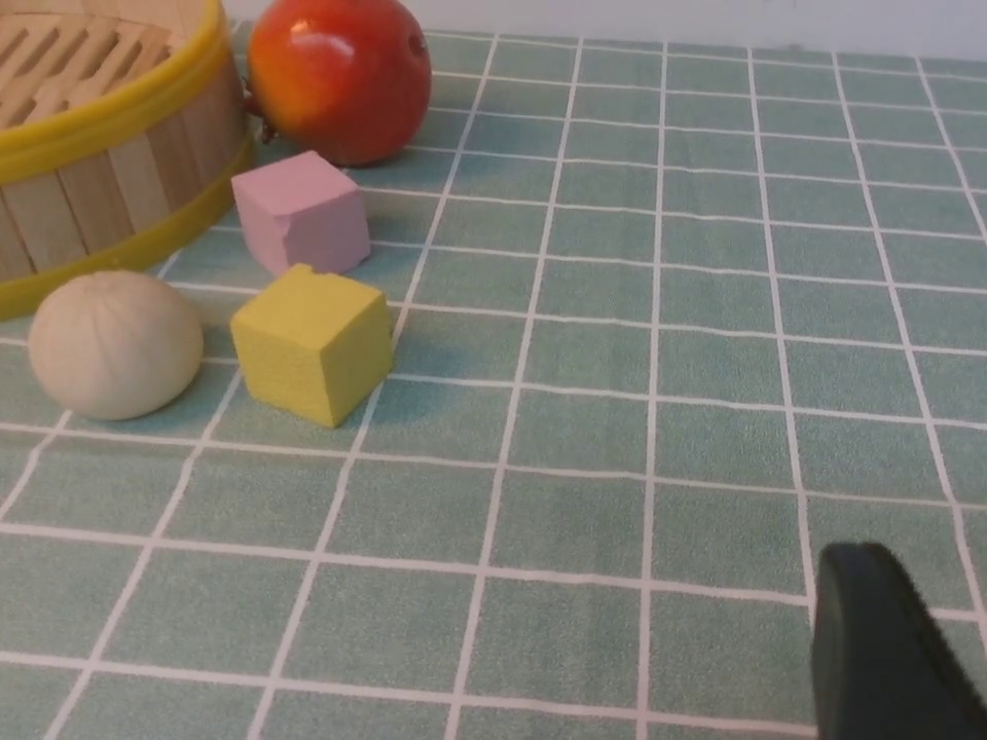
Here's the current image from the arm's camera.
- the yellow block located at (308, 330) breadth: 53 mm
